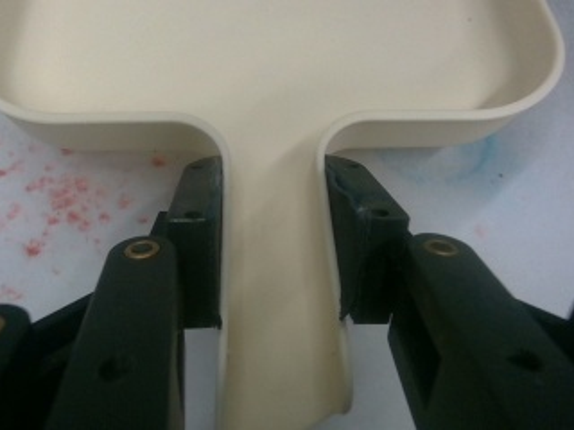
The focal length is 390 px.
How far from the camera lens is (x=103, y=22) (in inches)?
5.03

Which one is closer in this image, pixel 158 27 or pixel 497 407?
pixel 497 407

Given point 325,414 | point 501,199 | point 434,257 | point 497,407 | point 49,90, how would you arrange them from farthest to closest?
point 501,199, point 49,90, point 325,414, point 434,257, point 497,407

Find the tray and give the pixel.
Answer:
[266,61]

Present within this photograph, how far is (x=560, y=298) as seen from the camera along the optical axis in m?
0.135

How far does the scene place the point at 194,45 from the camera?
13.1cm

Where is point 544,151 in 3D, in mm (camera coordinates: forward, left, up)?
(146, -91, 23)

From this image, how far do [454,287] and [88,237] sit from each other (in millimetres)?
111

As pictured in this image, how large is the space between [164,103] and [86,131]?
0.034 m

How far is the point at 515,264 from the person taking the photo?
136 millimetres

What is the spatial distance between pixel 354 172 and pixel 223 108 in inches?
2.11

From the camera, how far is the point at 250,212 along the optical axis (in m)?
0.106

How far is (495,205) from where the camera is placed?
0.140m

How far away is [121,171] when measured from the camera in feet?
0.428

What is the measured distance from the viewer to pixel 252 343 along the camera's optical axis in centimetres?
9.3

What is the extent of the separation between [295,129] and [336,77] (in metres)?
0.026

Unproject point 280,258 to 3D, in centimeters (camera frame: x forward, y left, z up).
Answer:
(10.2, 0.2, -1.1)

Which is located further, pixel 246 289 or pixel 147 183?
pixel 147 183
